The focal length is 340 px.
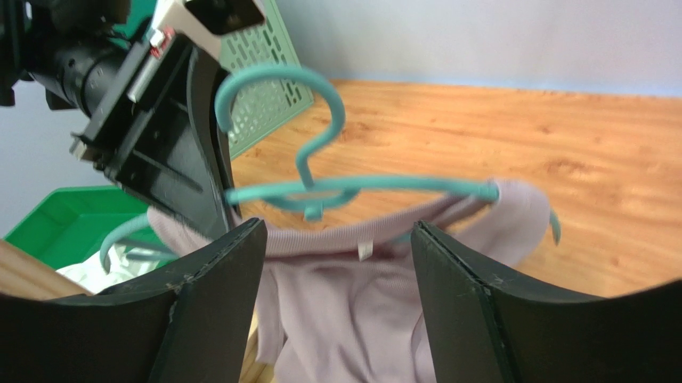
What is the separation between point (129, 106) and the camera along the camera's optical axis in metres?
0.21

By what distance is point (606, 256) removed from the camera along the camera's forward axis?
30.9 centimetres

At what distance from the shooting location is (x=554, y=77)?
483 mm

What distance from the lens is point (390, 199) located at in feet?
1.43

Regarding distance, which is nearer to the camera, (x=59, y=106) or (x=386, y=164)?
(x=59, y=106)

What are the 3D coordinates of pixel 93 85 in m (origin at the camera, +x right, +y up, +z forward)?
(-0.156, 0.067, 0.218)

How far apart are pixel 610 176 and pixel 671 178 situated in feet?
0.16

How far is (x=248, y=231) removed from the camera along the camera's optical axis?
5.14 inches

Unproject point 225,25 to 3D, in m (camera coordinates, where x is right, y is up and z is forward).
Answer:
(-0.078, 0.115, 0.238)

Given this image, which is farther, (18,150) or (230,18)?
(18,150)

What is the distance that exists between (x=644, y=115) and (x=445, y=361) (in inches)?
19.02

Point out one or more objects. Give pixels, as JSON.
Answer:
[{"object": "hanger", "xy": [352, 186]}]

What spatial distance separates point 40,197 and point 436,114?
76.2cm

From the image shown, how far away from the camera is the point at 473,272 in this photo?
90mm

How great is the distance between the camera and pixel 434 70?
1.910 ft

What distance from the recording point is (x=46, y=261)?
0.56m

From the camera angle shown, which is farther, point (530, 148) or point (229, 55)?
point (229, 55)

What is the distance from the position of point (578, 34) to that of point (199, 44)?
0.46 metres
